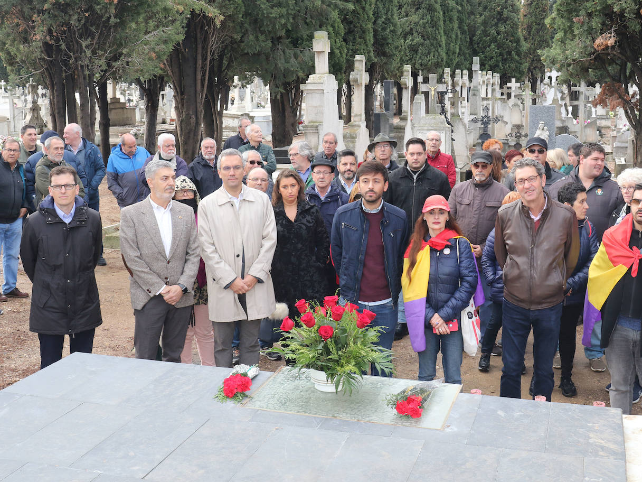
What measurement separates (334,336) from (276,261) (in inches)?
82.1

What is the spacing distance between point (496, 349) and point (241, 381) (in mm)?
3692

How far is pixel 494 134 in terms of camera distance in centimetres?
2243

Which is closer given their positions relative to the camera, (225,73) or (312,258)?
(312,258)

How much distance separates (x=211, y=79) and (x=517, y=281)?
1649cm

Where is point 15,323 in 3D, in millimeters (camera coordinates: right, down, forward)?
(-3344, 903, 7979)

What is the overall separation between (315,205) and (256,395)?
7.59 feet

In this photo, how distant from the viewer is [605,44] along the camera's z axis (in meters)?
10.9

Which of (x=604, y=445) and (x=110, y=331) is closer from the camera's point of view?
(x=604, y=445)

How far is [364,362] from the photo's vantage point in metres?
3.94

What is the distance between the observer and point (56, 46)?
14843mm

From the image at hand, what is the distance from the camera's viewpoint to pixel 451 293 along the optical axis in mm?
5192

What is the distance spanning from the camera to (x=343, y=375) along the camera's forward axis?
3.90m

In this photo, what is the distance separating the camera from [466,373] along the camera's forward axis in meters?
6.60

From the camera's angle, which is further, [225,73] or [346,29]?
[346,29]

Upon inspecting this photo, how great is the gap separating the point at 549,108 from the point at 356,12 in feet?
35.0

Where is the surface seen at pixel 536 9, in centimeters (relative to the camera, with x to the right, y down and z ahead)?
(1426, -1531, 4780)

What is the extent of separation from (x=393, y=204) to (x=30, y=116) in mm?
23170

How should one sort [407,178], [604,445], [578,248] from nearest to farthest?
[604,445] < [578,248] < [407,178]

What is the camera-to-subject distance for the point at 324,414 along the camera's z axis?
378cm

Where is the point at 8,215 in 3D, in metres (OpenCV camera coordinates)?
(-3.58, -0.29, 8.35)

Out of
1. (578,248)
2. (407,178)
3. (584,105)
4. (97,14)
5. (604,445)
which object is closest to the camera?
(604,445)

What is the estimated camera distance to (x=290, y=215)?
5.96 meters
